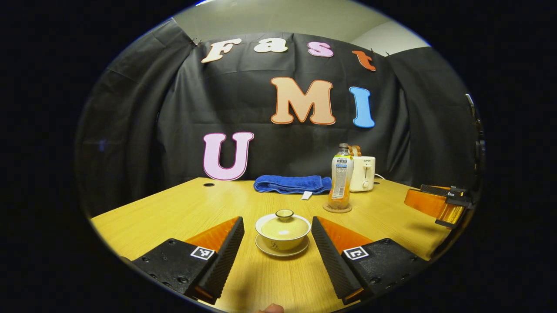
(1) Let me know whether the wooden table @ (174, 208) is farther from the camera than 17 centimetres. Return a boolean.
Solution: True
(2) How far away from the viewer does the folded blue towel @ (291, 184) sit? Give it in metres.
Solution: Maybe 0.571 metres.
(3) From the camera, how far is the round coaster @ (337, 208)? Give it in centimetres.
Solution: Depth: 33.7 centimetres.
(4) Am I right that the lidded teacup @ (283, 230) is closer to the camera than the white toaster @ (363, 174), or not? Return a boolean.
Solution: True
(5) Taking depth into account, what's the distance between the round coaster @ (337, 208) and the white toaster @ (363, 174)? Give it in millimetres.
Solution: approx 230 millimetres
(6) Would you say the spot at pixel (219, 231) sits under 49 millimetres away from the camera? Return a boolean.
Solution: False
